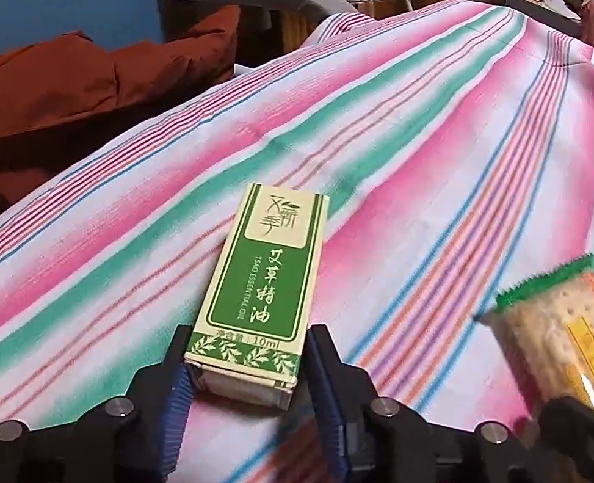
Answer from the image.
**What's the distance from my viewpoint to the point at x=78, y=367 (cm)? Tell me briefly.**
11.3 cm or so.

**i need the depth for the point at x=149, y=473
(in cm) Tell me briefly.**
5.9 cm from the camera.

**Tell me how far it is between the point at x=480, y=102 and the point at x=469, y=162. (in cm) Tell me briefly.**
~7.9 cm

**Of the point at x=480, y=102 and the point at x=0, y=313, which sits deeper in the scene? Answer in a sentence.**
The point at x=480, y=102 is the more distant one.

